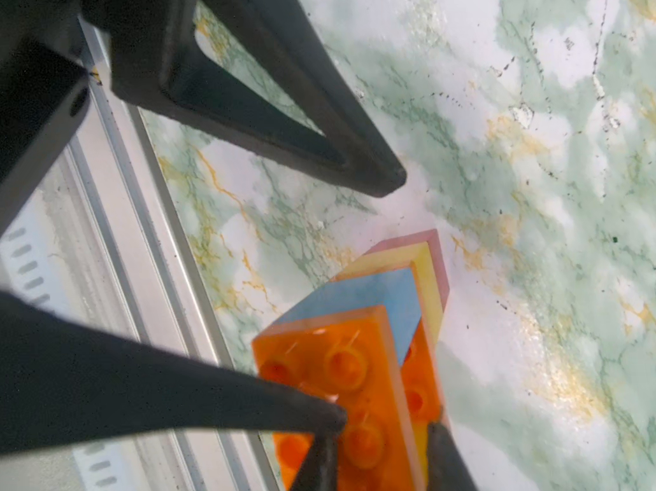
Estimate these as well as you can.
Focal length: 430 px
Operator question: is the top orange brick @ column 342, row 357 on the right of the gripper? no
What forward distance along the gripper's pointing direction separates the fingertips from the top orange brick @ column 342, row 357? 0.3 in
